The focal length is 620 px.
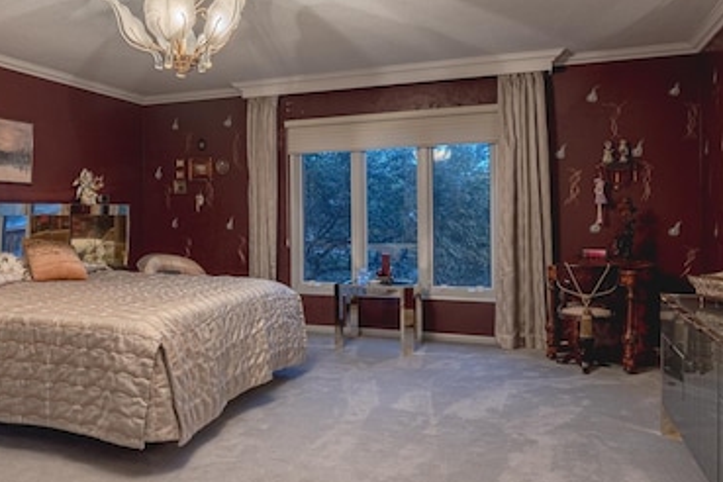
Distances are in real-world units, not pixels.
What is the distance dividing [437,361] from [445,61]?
8.50 feet

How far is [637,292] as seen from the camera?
4.88 m

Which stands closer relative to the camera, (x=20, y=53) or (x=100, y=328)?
(x=100, y=328)

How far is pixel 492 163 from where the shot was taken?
5721 millimetres

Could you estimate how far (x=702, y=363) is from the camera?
9.12 feet

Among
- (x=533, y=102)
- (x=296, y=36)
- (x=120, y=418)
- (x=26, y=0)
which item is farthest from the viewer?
(x=533, y=102)

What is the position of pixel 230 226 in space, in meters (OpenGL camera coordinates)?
(-1.40, 0.17, -6.52)

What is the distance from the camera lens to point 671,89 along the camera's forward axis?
5.22 meters

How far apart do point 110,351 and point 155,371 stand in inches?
10.1

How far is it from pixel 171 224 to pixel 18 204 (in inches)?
74.8

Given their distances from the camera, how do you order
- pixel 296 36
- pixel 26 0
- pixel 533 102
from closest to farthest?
pixel 26 0, pixel 296 36, pixel 533 102

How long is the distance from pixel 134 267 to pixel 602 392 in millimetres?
4608

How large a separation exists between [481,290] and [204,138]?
327 centimetres

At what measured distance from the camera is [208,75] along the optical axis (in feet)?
19.2

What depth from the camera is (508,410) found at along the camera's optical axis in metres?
3.95

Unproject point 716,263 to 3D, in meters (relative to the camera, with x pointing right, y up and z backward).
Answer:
(2.55, -0.15, -4.71)

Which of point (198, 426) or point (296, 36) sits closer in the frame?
point (198, 426)

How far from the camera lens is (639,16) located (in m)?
4.32

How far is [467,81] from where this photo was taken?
567cm

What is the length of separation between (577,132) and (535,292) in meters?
1.44

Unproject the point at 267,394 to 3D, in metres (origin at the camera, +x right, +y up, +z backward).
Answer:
(-0.64, -1.02, -4.22)

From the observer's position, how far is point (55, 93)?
554cm
